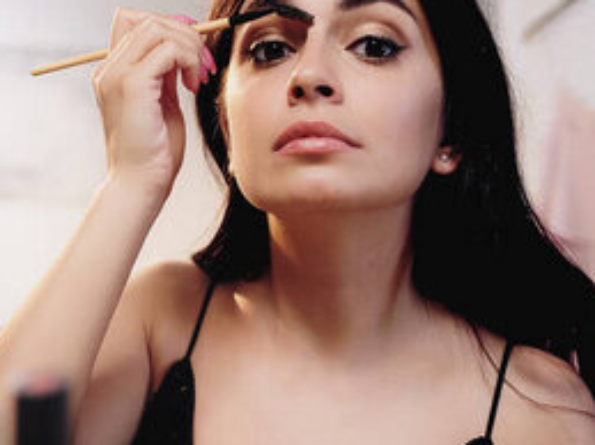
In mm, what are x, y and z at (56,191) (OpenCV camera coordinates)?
(-848, -109, 4083)

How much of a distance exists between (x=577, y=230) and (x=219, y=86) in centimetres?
212

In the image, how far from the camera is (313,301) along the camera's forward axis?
1.27 metres

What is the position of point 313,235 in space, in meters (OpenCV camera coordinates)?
(0.02, 0.01, 1.23)

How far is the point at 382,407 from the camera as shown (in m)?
1.21

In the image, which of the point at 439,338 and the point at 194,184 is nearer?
the point at 439,338

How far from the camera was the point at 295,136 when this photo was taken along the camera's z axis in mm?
1079

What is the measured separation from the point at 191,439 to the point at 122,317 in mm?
157

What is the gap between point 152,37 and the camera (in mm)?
1144

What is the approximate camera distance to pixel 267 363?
4.10 feet

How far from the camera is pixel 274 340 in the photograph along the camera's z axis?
127 cm

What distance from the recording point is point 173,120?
1199mm

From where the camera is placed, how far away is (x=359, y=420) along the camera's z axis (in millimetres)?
1191

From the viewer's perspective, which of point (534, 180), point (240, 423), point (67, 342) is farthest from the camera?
point (534, 180)

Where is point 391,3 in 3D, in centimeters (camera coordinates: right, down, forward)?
(10, -22, 120)

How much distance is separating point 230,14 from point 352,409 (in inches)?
17.9

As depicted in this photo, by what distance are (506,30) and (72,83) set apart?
1513 mm

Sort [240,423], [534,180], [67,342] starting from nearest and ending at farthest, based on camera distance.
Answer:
[67,342] → [240,423] → [534,180]

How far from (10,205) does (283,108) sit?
10.2ft

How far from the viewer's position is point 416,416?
1.20 m

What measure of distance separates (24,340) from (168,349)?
0.29 meters

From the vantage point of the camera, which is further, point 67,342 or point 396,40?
point 396,40

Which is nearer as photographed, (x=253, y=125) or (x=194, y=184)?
(x=253, y=125)
